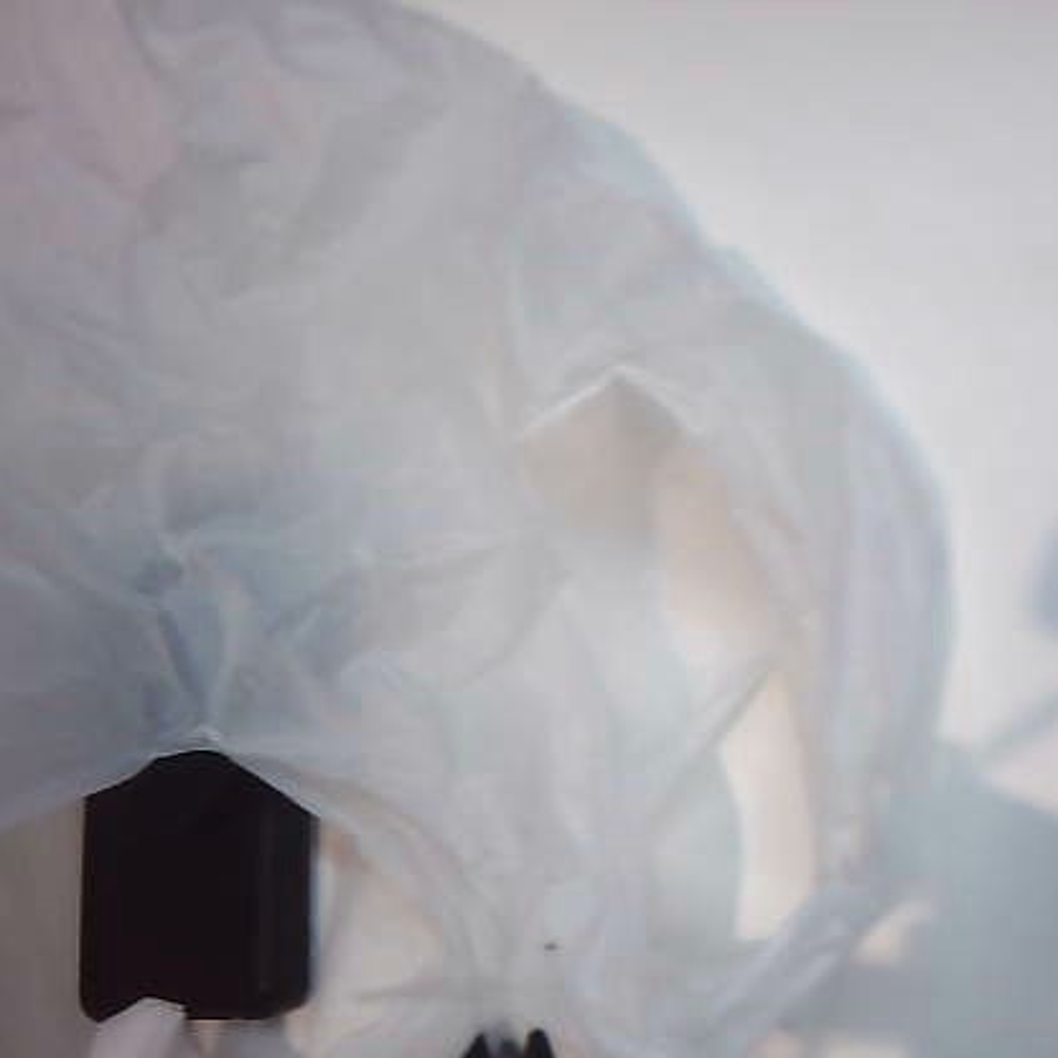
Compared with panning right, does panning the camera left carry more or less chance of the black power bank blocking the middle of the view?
more

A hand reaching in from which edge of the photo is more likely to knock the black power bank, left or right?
left

